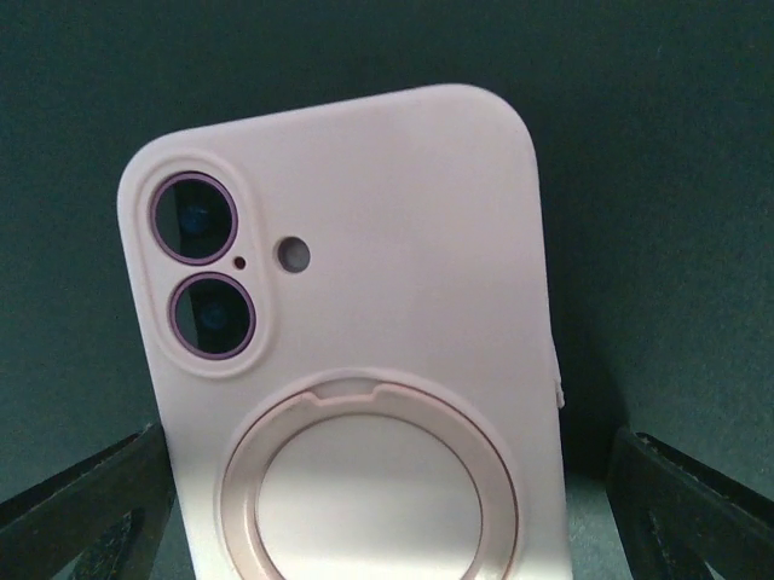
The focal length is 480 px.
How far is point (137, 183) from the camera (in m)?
0.08
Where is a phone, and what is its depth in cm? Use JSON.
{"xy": [336, 260], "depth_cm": 8.3}
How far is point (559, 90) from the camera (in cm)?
8.7
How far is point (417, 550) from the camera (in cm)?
9.1
